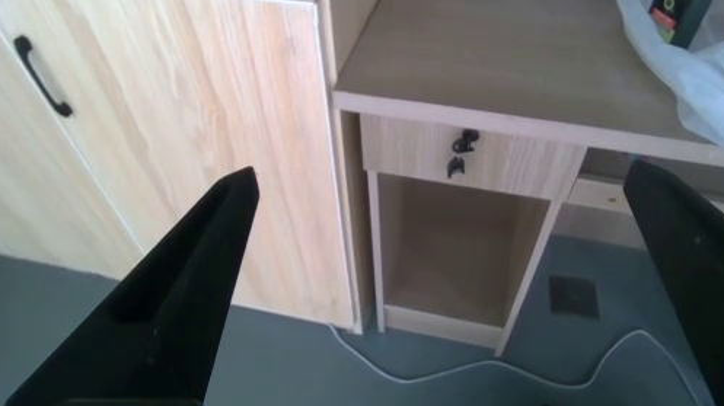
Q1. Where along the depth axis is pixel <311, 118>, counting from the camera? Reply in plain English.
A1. Relative to the camera, pixel <311, 118> sits at a depth of 58.8 centimeters.

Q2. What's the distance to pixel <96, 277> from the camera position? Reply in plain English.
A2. Pixel <96, 277> sits 108.8 centimeters from the camera.

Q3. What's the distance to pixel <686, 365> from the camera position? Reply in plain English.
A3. Pixel <686, 365> appears at a camera distance of 95.6 centimeters.

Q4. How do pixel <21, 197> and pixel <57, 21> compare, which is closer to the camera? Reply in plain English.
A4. In the comparison between pixel <21, 197> and pixel <57, 21>, the closer to the camera is pixel <57, 21>.

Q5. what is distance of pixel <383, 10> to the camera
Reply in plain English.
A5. The camera is separated from pixel <383, 10> by 65.4 centimeters.

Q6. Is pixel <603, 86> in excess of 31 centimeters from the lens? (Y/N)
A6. Y

